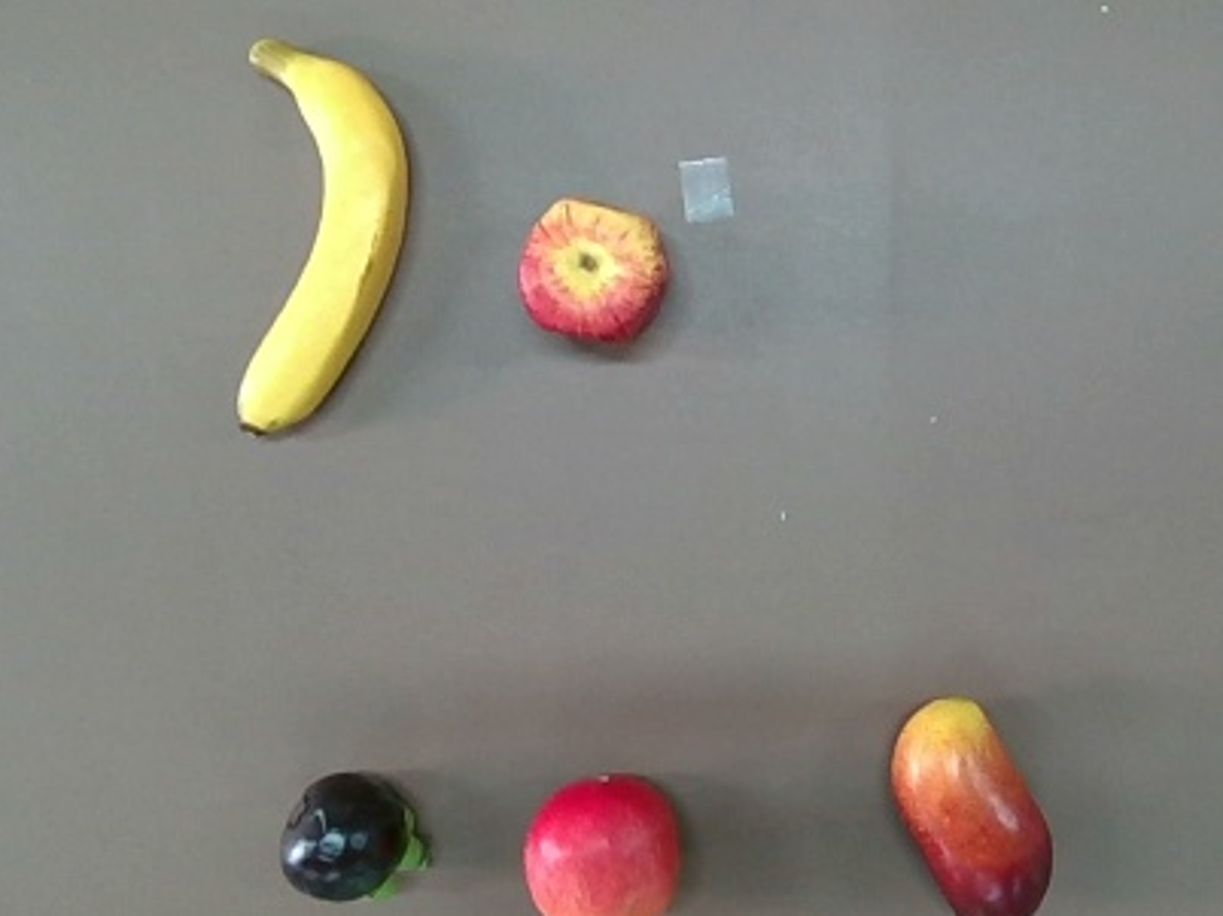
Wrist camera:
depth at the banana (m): 0.57
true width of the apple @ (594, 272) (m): 0.07
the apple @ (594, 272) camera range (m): 0.54
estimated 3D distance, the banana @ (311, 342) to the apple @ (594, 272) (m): 0.15
